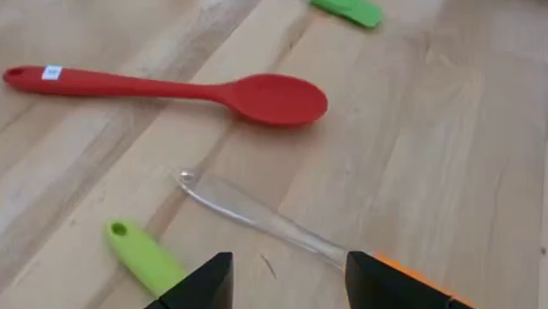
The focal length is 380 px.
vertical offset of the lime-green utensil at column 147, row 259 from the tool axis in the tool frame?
Down by 3.2 cm
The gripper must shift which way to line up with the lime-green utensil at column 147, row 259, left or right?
Left
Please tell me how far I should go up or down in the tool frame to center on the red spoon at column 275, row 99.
Up by 3.2 cm
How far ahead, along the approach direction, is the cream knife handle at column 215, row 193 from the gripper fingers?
Approximately 10.1 cm
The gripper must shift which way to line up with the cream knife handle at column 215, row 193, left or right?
Left
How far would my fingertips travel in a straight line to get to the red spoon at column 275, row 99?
Approximately 15.0 cm
